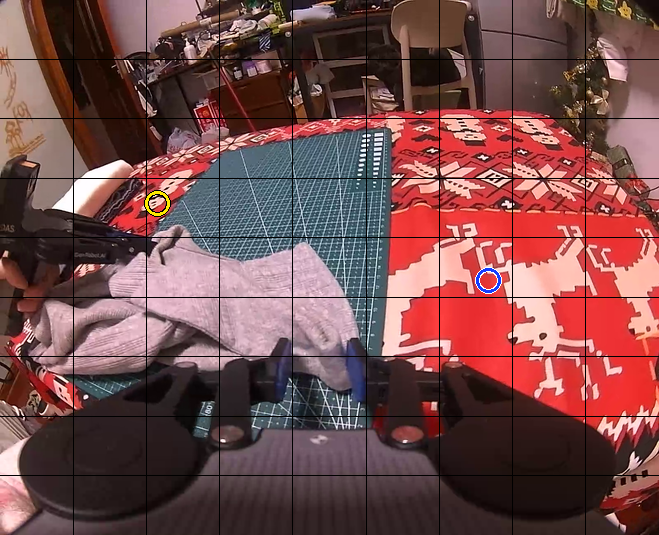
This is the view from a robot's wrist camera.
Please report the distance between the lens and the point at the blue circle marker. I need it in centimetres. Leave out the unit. 19.9
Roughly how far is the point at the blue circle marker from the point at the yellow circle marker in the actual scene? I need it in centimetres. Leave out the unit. 46.8
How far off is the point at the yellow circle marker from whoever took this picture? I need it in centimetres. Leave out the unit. 43.9
